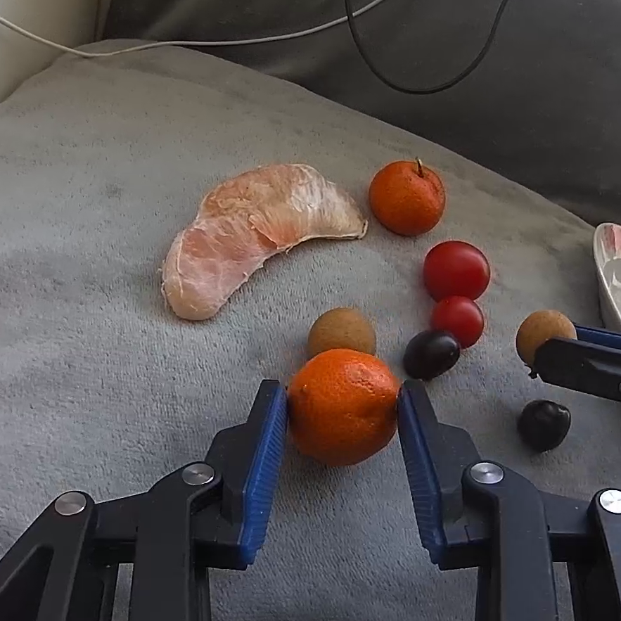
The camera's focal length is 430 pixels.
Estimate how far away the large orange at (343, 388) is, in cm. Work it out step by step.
Actual size ≈ 3.5 cm
Opposite edges: (343, 348), (343, 465)
Size in pixels = 465 - 348 = 117 px
Distance from the camera = focal length * actual size / size in pixels = 430 * 3.5 / 117 = 12.9 cm
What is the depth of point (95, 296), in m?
0.139
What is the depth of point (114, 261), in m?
0.150
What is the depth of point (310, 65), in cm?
28.9
